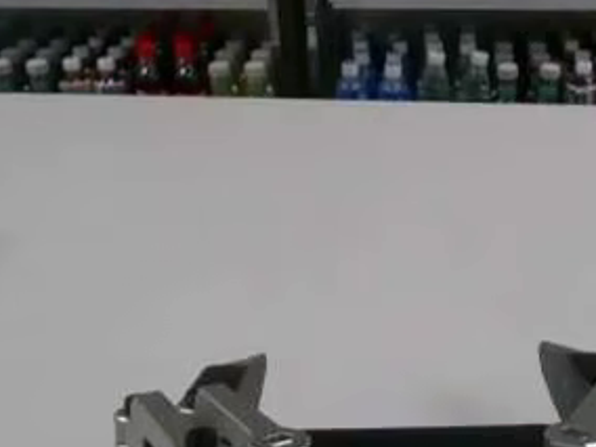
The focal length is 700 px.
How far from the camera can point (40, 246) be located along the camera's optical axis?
437 mm

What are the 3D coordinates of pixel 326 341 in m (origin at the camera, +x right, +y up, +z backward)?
(0.015, -0.058, -0.347)

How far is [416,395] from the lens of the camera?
1.026 feet

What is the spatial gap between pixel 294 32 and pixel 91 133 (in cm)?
69.1

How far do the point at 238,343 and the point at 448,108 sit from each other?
318 mm

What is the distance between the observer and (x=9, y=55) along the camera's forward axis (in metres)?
1.47

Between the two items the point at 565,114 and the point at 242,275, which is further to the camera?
the point at 565,114

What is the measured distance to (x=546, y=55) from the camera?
130.3cm

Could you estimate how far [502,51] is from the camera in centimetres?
133.1

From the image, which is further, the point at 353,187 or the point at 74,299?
the point at 353,187

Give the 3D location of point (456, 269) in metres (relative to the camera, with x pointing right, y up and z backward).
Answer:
(0.091, -0.026, -0.391)

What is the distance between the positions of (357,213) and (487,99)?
3.053ft

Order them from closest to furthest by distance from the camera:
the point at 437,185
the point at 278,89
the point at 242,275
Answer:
the point at 242,275
the point at 437,185
the point at 278,89

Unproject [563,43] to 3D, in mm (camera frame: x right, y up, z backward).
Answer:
(542, 369, -1360)

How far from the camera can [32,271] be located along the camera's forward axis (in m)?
0.42

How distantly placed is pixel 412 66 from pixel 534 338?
3.575 feet

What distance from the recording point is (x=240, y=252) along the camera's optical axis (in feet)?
1.37

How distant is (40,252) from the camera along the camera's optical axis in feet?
1.41

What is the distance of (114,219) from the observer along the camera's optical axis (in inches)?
18.02

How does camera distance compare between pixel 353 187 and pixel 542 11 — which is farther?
pixel 542 11

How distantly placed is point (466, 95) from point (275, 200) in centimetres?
91.0

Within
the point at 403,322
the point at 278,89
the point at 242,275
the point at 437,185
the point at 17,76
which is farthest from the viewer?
the point at 17,76

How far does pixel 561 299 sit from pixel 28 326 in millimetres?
278
